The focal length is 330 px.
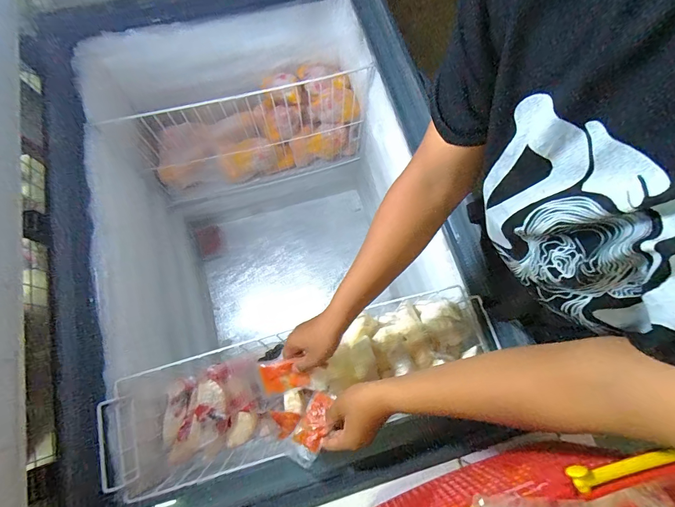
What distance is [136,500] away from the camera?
0.550 m

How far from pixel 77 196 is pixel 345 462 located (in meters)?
1.166

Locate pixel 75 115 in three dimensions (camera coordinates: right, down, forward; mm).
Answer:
(-752, -396, 950)

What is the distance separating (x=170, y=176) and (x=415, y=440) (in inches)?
41.60

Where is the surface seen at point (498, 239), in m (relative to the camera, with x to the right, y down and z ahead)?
(0.199, -0.018, 0.409)

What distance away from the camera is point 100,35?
32.30 inches

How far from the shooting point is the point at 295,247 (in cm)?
141.8

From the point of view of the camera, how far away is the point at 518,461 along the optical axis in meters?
0.426

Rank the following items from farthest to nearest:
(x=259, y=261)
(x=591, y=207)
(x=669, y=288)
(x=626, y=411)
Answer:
(x=259, y=261), (x=626, y=411), (x=591, y=207), (x=669, y=288)

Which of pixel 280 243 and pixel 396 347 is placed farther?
pixel 280 243

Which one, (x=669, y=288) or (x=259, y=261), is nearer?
(x=669, y=288)

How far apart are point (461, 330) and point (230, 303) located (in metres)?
0.988

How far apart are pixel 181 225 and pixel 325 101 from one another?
2.325 ft

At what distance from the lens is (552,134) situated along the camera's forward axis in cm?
24.3

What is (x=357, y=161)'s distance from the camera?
1.262 metres

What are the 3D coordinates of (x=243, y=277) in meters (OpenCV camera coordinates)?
(-0.394, 0.102, 1.382)

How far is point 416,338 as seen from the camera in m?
0.634

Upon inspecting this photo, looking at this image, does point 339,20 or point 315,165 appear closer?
point 339,20

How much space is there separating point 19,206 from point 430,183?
1234 millimetres

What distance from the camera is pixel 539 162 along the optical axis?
27.7 centimetres

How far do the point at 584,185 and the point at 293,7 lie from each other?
3.107ft

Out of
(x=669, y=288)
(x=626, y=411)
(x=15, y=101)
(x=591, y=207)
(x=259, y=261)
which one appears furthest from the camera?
(x=259, y=261)

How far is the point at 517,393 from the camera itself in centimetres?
36.3
